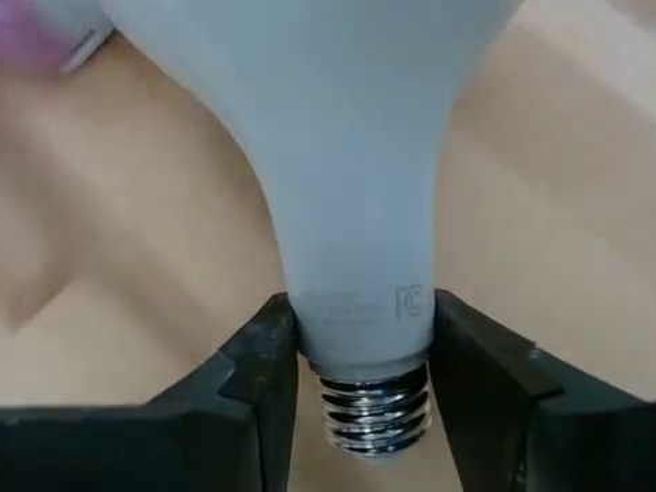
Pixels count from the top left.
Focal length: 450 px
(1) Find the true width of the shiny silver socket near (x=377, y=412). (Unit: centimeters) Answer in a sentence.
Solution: The shiny silver socket near (x=377, y=412) has a width of 2.3 cm.
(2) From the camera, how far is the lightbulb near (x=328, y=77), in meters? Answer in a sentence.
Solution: The distance from the camera to the lightbulb near (x=328, y=77) is 0.075 m.
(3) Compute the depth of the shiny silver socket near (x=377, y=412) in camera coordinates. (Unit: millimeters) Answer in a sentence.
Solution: In this image, the depth of the shiny silver socket near (x=377, y=412) is roughly 93 mm.
